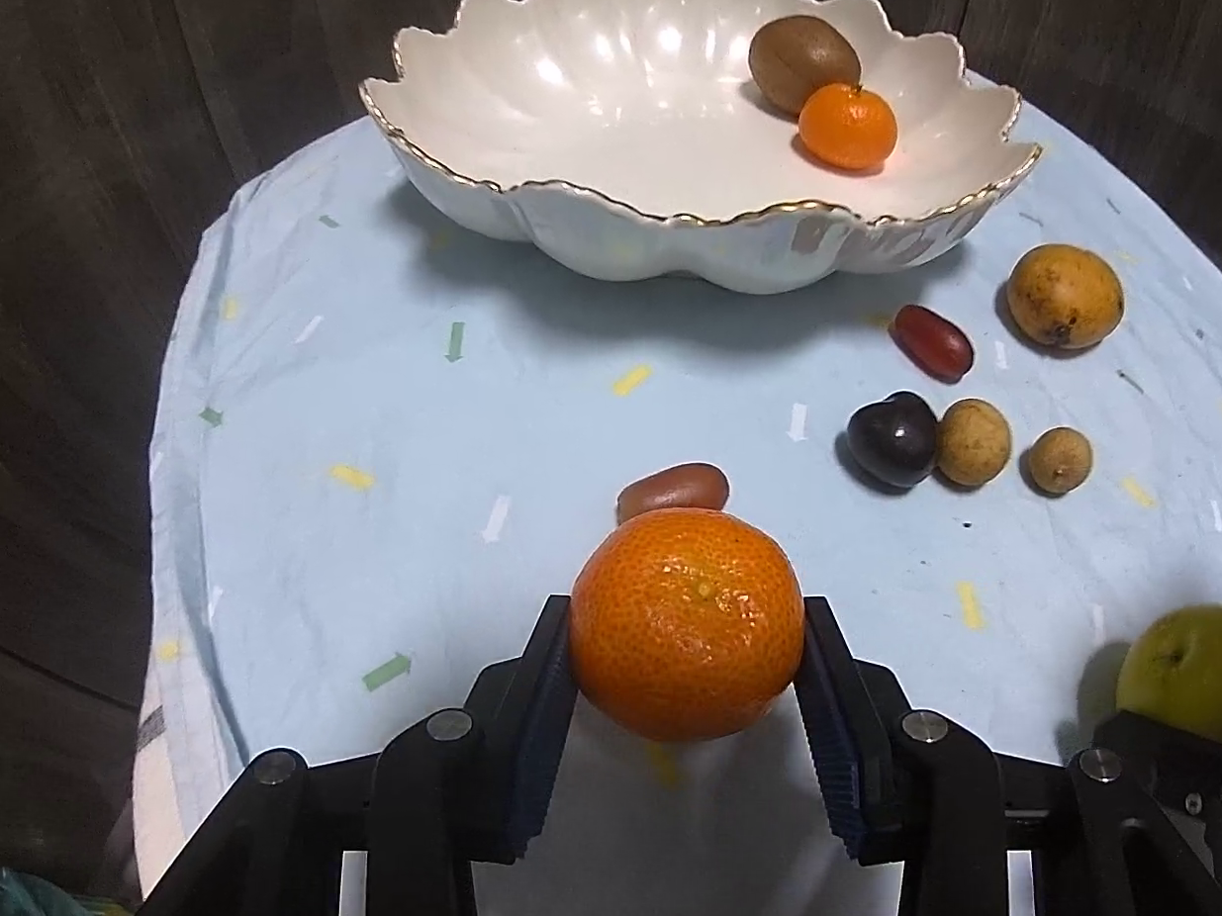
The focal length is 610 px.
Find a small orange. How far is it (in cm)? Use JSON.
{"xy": [690, 599], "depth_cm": 9.7}
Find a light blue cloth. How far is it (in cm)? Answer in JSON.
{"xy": [376, 497], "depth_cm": 16.2}
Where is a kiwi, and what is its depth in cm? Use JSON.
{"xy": [799, 55], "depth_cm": 25.3}
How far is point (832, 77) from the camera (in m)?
0.256
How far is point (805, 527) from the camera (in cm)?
17.0
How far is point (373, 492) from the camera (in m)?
0.163
